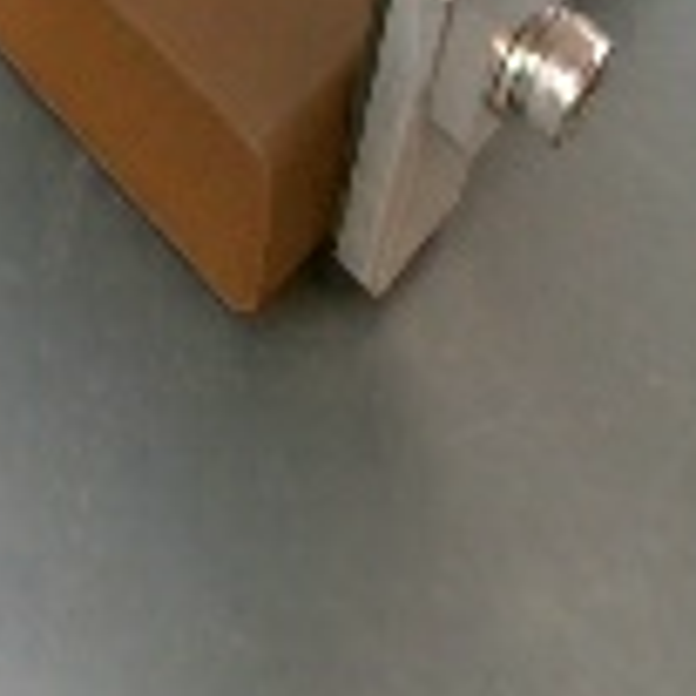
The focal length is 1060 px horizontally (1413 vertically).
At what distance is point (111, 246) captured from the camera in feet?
0.448

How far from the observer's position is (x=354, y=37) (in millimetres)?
126

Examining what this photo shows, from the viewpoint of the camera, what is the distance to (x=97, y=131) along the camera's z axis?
0.136 metres

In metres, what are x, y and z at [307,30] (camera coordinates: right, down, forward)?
(-0.005, -0.028, 0.125)

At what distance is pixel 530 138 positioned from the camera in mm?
158

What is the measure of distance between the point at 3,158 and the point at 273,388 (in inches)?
1.77

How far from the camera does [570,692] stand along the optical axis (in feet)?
0.404

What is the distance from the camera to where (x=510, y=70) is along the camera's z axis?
4.44 inches

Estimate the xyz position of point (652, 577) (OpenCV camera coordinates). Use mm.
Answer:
(34, 19, 131)

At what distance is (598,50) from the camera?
0.370 ft

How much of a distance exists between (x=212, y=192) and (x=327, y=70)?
1.7 cm

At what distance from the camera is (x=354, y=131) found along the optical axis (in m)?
0.128

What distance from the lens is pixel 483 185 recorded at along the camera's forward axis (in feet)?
0.500

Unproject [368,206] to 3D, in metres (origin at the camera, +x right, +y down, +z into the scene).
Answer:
(0.002, -0.013, 0.130)

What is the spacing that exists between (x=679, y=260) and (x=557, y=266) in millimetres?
17

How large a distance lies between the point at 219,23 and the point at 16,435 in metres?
0.044

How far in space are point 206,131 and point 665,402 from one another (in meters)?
0.063
